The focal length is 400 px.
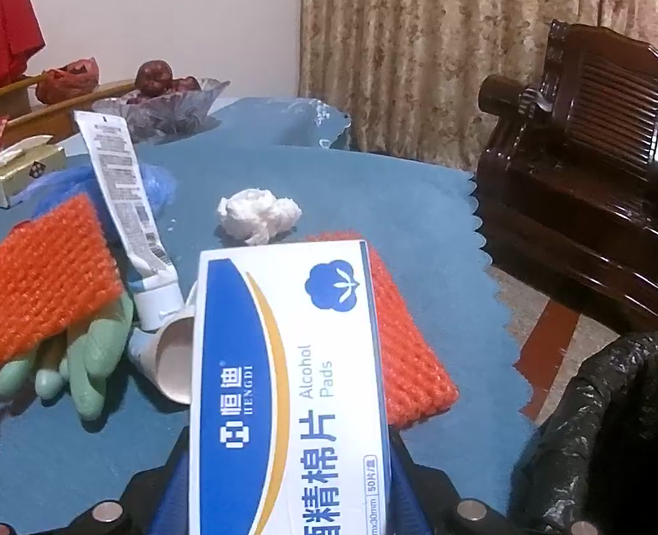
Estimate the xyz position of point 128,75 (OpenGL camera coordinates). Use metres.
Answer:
(-0.901, 0.949, -1.570)

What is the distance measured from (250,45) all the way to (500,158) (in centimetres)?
165.3

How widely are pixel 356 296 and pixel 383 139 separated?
237.8 centimetres

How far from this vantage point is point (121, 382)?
0.19 meters

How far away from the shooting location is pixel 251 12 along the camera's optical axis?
1988mm

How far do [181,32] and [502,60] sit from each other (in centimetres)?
160.4

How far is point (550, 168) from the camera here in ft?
4.06

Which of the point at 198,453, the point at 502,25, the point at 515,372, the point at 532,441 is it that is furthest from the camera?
the point at 502,25

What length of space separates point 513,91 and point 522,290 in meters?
0.63

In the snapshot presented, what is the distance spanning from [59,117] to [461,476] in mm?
1500

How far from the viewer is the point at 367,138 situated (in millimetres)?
2398

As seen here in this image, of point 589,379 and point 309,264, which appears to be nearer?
point 309,264

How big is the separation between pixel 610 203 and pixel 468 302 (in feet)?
3.66

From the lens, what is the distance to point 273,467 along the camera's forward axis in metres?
0.09

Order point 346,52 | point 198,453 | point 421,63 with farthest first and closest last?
point 346,52
point 421,63
point 198,453

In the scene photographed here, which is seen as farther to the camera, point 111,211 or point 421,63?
point 421,63

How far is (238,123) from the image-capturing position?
756 millimetres

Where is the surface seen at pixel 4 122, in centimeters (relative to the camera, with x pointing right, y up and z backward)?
(-59.1, 31.0, -53.7)

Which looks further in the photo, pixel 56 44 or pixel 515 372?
pixel 56 44

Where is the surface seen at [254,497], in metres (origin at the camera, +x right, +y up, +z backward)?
(-0.018, -0.057, -0.087)

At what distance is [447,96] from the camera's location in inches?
78.36

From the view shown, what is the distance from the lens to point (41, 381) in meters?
0.17

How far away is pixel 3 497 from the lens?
0.392ft
